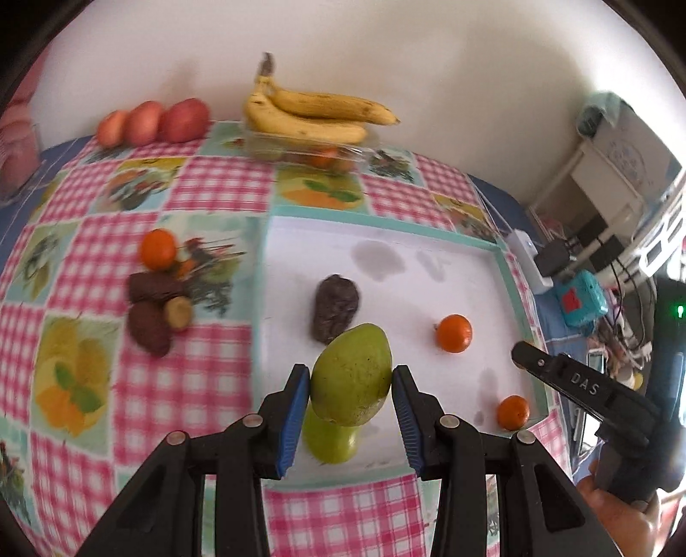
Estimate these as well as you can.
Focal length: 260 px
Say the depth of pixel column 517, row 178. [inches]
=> 20.1
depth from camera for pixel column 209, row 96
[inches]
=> 12.0
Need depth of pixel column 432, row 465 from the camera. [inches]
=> 2.4
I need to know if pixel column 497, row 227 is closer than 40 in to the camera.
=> yes
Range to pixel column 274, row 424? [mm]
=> 75
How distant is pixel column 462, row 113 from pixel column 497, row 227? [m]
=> 0.241
